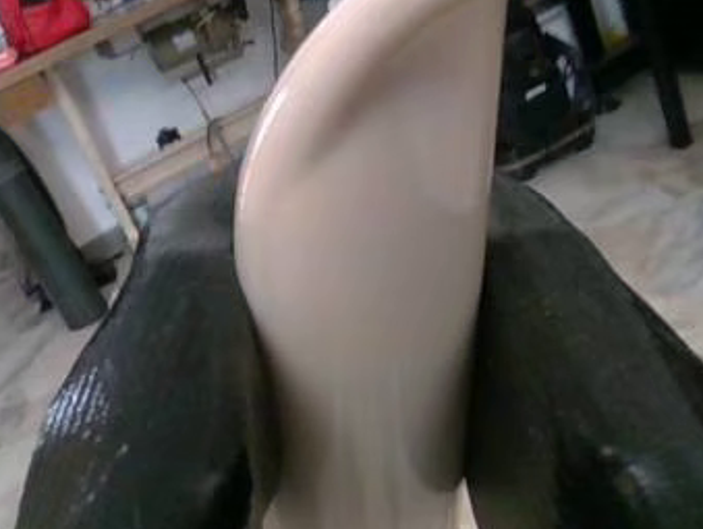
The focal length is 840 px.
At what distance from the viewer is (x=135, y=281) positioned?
7.4cm

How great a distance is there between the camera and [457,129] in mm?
60

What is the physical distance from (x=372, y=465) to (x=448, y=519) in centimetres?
1.8

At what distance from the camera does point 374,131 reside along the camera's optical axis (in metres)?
0.058

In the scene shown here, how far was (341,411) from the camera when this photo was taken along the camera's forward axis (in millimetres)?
73

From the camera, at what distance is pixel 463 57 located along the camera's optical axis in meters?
0.059

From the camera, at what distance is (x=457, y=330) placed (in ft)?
0.232

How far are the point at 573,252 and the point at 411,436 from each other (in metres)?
0.022

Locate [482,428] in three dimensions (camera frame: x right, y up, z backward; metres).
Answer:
(0.011, -0.014, -0.075)

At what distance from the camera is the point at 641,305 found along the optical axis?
0.079m

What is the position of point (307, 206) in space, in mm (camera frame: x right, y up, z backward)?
(-3, 4, -62)

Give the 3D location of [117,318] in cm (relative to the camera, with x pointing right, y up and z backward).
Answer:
(-2.0, -0.5, -7.1)

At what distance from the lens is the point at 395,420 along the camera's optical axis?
7.4 cm

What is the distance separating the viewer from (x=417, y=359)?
0.232ft
